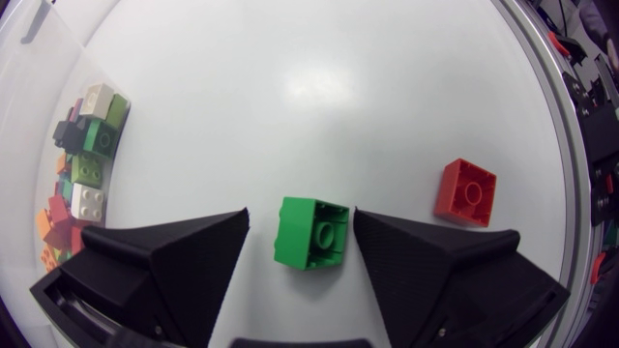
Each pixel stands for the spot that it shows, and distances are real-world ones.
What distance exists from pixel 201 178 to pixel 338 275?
10.9cm

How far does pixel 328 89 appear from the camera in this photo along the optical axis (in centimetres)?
14.7

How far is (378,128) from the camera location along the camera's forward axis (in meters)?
0.134

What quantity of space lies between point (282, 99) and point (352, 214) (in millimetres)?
89

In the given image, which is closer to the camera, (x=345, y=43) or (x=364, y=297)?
(x=364, y=297)

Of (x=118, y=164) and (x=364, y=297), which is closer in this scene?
(x=364, y=297)

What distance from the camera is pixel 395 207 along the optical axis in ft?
0.387

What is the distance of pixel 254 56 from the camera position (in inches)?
6.53

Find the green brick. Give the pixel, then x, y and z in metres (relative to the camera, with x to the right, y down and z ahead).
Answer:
[311, 232], at (0.005, 0.032, 0.089)

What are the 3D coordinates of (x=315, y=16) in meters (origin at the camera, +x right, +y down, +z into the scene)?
(0.014, -0.130, 0.172)

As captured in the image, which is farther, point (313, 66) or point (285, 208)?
point (313, 66)

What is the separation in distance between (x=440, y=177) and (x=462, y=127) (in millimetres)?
45

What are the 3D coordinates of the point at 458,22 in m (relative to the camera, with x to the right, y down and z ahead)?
(0.169, -0.144, 0.154)

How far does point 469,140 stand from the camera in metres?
0.121

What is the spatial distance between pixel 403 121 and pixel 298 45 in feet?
0.334

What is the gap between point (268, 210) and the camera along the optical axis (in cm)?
12.8

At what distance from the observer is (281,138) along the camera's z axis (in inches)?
5.53

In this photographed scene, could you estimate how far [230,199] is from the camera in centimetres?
13.3
